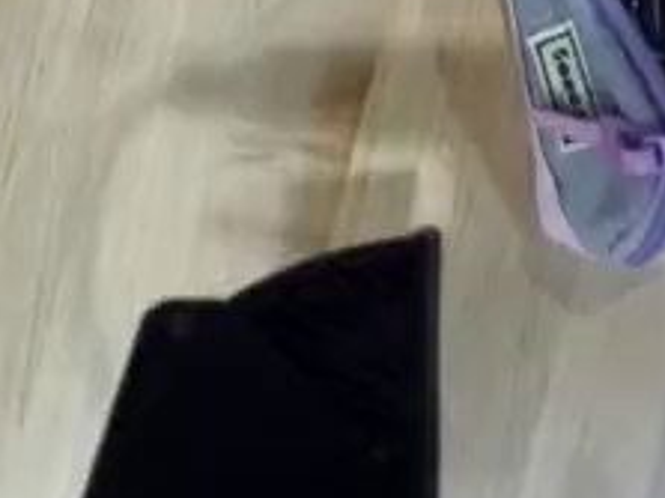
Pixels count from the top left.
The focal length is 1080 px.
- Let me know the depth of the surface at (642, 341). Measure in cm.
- 39.3 cm from the camera.
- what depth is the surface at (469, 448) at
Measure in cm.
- That's 40.2 cm.
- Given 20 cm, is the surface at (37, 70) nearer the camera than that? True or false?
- false
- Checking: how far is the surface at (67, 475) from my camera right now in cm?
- About 41.7 cm.
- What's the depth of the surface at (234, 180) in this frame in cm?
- It's 40.2 cm away.
